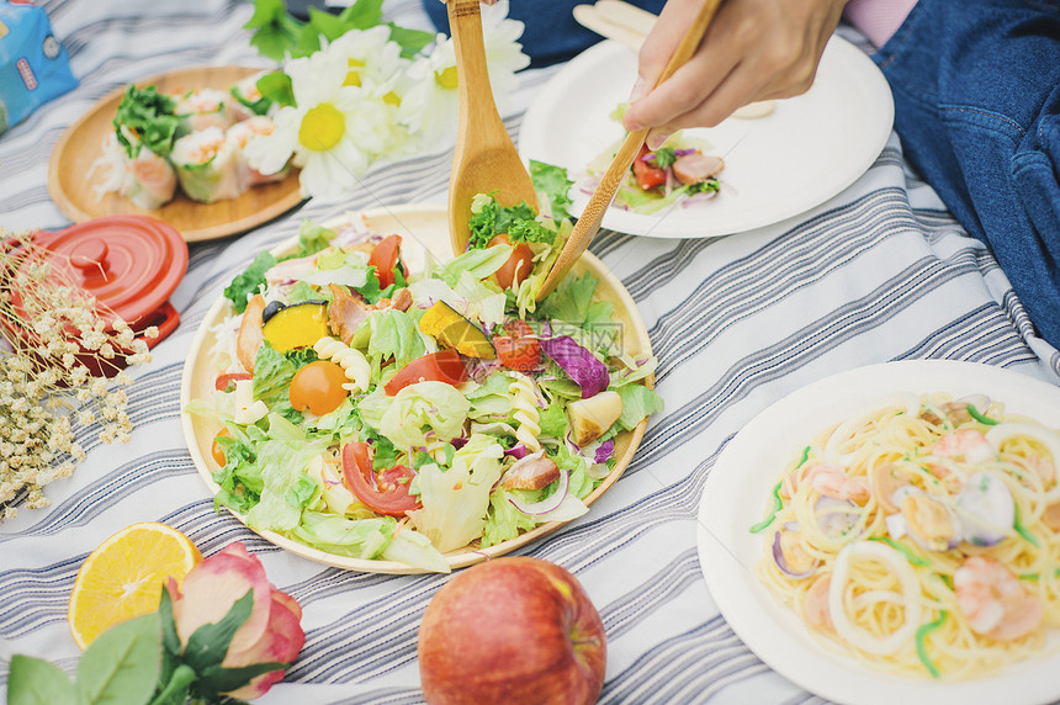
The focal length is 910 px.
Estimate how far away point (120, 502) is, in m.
0.49
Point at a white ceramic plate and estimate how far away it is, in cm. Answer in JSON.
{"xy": [748, 147], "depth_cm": 57.7}
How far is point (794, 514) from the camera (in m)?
0.41
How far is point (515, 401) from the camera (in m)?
0.46
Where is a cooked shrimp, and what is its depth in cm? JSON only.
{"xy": [995, 600], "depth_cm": 36.0}
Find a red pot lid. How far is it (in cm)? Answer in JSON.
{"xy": [122, 263], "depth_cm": 55.6}
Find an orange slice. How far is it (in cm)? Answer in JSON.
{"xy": [127, 577], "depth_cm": 43.7}
